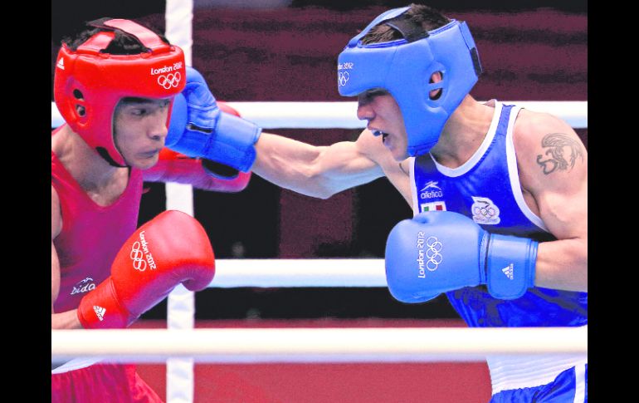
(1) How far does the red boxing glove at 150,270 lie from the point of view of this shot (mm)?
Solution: About 2241 mm from the camera.
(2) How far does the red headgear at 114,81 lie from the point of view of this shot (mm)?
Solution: About 2288 mm from the camera.
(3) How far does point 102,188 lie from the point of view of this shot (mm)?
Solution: About 2449 mm from the camera.
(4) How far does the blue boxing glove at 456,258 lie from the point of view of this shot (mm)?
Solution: About 2219 mm from the camera.
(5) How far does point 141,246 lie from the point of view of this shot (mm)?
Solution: About 2285 mm from the camera.
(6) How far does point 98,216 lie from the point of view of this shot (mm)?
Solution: About 2417 mm from the camera.
